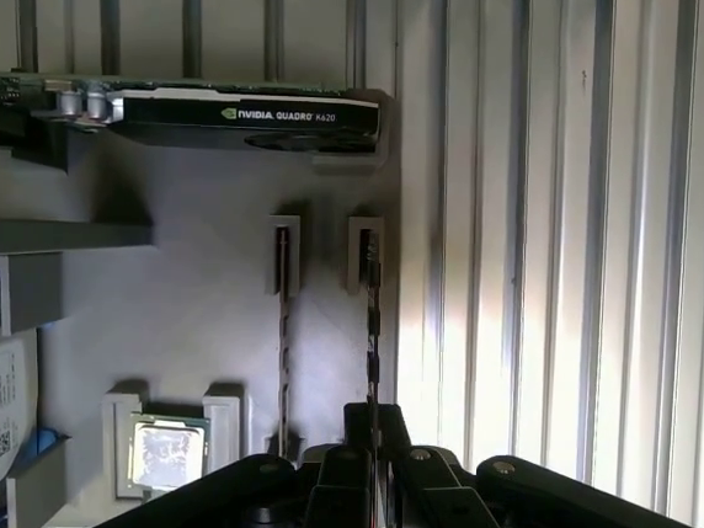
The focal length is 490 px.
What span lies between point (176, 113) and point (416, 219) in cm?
12.3

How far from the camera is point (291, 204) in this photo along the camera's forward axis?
23.1 cm

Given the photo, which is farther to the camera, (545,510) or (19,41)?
(19,41)

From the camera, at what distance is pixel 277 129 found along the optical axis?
159mm

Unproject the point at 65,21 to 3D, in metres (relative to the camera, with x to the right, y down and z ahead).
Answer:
(-0.136, -0.116, 0.227)

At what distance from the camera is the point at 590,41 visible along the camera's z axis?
235 mm

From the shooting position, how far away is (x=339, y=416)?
239 mm

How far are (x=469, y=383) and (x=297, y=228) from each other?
116 millimetres

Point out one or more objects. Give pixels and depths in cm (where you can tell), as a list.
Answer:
- black-shrouded graphics card (241,113): 15.6 cm
- square processor (168,451): 22.5 cm
- ram (371,326)

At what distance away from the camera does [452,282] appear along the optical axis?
24.0cm

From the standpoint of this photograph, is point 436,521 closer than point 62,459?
Yes

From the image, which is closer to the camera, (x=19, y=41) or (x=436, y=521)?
(x=436, y=521)

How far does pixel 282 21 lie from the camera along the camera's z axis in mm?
229

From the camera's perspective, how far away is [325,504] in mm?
89

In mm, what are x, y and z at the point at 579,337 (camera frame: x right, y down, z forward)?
(114, 37, 245)

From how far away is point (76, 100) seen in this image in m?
0.158

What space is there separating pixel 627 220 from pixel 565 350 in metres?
0.071
